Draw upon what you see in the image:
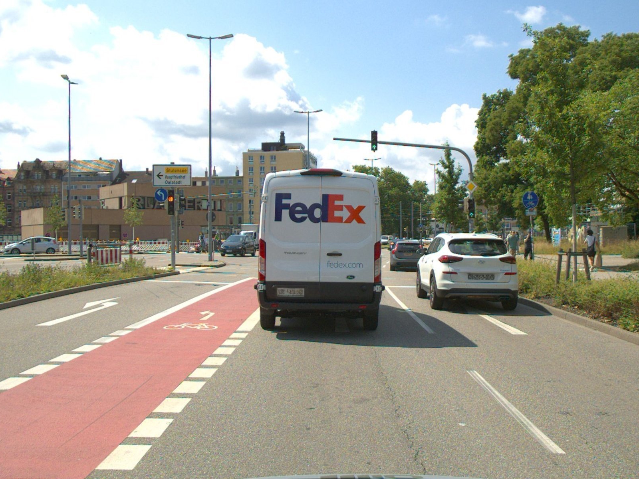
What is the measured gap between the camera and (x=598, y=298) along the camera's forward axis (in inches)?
476

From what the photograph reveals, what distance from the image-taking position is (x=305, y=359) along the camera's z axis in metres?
8.27

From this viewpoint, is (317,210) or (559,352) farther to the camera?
(317,210)

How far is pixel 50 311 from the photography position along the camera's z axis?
12.8 m

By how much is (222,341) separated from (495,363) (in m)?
3.91

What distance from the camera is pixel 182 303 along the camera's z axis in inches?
585

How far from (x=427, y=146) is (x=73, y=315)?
1894 cm

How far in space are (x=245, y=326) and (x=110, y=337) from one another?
230 centimetres

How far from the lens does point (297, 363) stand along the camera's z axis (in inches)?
311

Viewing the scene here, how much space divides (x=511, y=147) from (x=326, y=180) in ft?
170

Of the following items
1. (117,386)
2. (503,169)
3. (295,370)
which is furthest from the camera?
(503,169)

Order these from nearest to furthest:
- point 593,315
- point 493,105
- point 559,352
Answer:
point 559,352
point 593,315
point 493,105

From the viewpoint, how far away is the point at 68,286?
17.0 m

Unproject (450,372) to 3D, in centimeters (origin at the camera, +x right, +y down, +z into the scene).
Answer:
(155, 150, 758)

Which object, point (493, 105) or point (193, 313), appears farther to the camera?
point (493, 105)

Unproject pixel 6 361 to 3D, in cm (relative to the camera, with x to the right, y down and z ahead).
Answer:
(-375, 140, 784)

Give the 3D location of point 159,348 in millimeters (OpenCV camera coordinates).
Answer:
(-2183, 1416, 8849)

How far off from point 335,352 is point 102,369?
301cm

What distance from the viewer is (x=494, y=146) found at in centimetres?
6456

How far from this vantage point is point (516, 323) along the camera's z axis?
11.7 m

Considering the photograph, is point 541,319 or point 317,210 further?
point 541,319

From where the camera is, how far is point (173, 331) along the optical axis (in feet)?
34.0

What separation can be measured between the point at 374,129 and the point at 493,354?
20.0 meters
